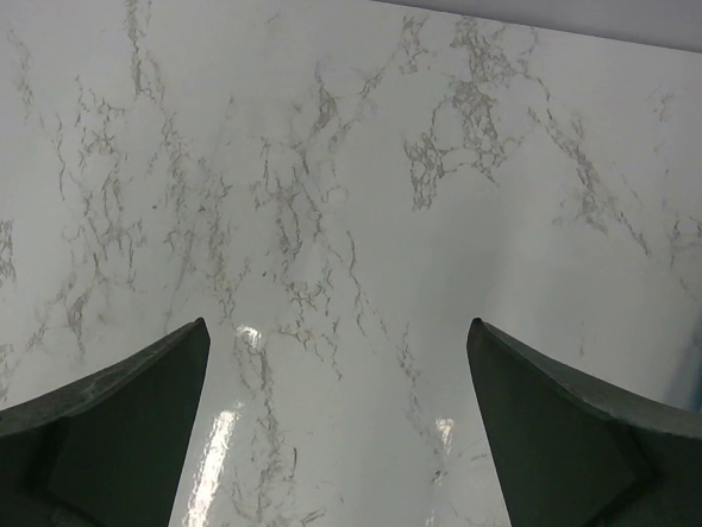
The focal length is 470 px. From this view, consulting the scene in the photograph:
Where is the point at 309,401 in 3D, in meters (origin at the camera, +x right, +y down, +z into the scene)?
(-0.027, 0.091, 0.305)

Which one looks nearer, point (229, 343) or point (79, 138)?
point (229, 343)

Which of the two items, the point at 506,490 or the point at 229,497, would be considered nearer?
the point at 506,490

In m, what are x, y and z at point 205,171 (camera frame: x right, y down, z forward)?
(-0.105, -0.066, 0.334)

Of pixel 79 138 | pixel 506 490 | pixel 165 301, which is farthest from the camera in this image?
pixel 79 138

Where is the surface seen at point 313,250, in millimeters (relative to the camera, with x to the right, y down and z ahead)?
(-25, -9, 316)

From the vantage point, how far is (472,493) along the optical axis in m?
0.286

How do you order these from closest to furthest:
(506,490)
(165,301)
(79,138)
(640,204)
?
(506,490), (640,204), (165,301), (79,138)

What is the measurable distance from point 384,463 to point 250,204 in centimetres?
19.5

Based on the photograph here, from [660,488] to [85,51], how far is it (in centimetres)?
43.4

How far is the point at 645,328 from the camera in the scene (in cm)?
28.3

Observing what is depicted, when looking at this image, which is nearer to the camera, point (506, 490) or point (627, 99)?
point (506, 490)

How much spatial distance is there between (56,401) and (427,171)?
265 mm

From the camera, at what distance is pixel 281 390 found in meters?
0.309

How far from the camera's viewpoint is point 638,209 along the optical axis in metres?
0.291

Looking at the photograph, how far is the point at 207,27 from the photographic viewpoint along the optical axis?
0.346m

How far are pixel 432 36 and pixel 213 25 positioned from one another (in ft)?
0.532

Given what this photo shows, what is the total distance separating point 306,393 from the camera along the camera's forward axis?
30.6 cm

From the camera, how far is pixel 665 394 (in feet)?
0.909

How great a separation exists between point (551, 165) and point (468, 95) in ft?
0.236

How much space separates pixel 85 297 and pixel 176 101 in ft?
0.525

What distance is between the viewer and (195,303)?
323 mm

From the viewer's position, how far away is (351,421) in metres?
0.300
